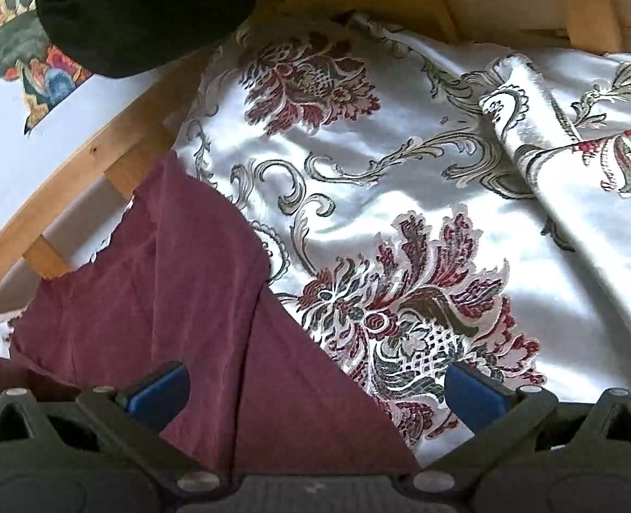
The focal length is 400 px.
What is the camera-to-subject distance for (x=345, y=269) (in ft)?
0.991

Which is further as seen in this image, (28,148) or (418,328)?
(28,148)

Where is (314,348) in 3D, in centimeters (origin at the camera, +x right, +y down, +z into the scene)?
(0.0, 6.3, 27.0)

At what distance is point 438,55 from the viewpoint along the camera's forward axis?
32.5cm

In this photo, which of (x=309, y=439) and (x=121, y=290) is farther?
(x=121, y=290)

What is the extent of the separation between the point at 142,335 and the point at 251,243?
0.145 meters

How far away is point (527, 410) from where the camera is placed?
0.248ft

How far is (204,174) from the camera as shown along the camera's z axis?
460 millimetres

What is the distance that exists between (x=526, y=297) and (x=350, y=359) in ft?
0.397

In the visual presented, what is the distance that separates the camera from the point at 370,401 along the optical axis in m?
0.221

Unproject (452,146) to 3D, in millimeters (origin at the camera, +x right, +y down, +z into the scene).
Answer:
(111, -90, 304)

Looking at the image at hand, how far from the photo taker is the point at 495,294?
198mm

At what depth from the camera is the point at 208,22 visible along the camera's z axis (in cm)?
35.1

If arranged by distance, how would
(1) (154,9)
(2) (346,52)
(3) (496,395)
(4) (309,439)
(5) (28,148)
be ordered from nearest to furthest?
(3) (496,395) < (4) (309,439) < (1) (154,9) < (2) (346,52) < (5) (28,148)

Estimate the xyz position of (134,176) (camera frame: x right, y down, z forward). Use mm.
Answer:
(-285, -127, 578)

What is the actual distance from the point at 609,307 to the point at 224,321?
0.913 ft

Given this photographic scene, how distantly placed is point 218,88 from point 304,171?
0.690 feet

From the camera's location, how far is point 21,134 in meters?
0.516

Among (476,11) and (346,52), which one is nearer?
(476,11)

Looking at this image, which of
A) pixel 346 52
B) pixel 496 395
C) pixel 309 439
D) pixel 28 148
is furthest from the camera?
pixel 28 148

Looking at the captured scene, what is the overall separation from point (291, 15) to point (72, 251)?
49.5cm

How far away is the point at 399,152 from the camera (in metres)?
0.339

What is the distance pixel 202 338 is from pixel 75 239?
15.67 inches
